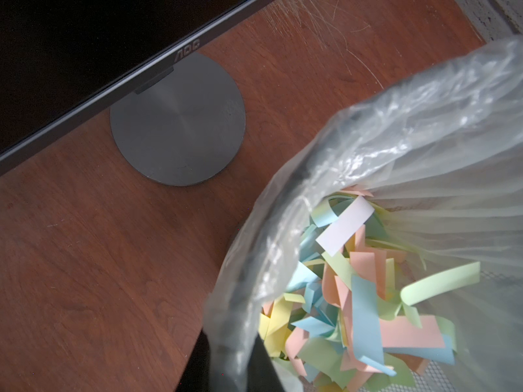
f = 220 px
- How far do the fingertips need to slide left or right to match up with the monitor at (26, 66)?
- About 4.3 inches to the left, I think.
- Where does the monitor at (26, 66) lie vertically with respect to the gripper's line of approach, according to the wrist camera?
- 3.7 inches up in the wrist view.
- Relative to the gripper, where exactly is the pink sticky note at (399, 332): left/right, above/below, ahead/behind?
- It needs 4.8 inches to the right, 2.6 inches down and 1.5 inches forward.
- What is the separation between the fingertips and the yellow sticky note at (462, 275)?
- Looks like 6.9 inches.
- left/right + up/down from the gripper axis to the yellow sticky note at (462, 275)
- The sideways and vertical offset from the gripper's axis to the yellow sticky note at (462, 275) is 6.4 inches to the right and 1.1 inches down.
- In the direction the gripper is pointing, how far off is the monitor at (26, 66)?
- Close to 2.8 inches.
